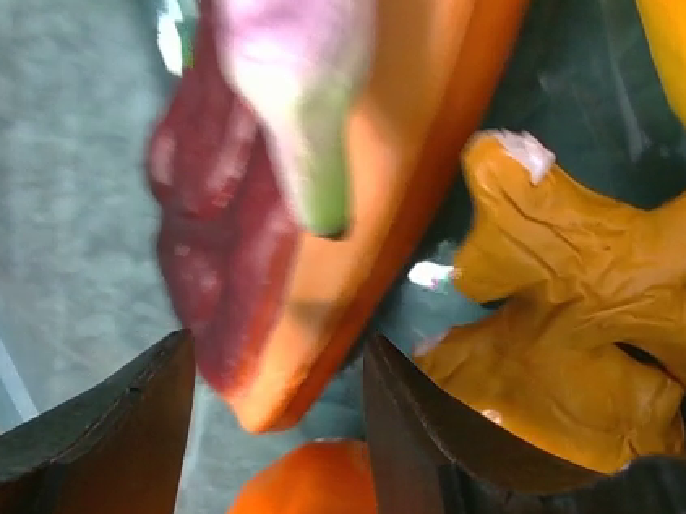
[request] In terms of distance to the camera, which is greater: the point at (200, 78) or the point at (308, 26)? Reply in plain English.
[reply] The point at (200, 78) is further away.
[request] In terms of distance to the camera, which is greater: the point at (268, 72) or the point at (99, 57)? Reply in plain English.
[reply] The point at (99, 57) is further away.
[request] In terms of distance to the camera, which is greater: the point at (315, 122) or the point at (190, 247)? Reply in plain English.
[reply] The point at (190, 247) is further away.
[request] Can you tell how far the point at (200, 399) is from the camera? Reply in plain English.
[reply] About 9.8 inches from the camera.
[request] How far off is the point at (200, 399) from the point at (268, 72)? Reply in plain English.
[reply] About 6.9 inches apart.
